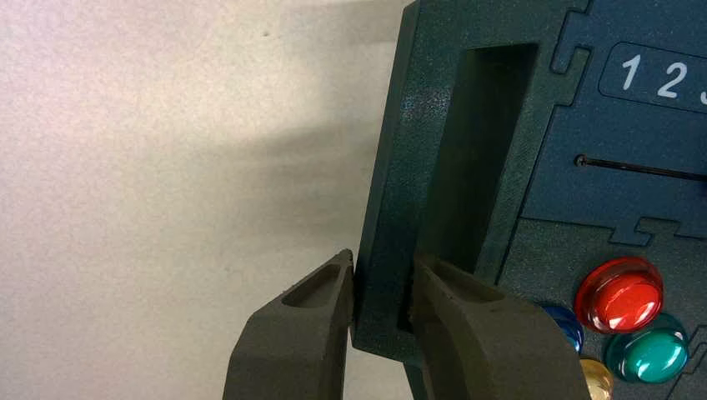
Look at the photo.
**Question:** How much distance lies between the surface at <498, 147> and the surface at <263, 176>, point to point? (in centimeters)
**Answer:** Approx. 11.5 centimeters.

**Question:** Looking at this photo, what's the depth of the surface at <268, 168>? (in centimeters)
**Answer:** Approx. 18.2 centimeters.

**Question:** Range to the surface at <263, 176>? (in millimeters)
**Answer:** Approx. 183 millimeters.

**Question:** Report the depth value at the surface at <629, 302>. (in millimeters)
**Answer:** Approx. 124 millimeters.

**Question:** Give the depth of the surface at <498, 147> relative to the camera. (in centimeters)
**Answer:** Approx. 11.1 centimeters.

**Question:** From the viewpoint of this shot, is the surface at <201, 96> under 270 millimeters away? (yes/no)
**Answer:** Yes.

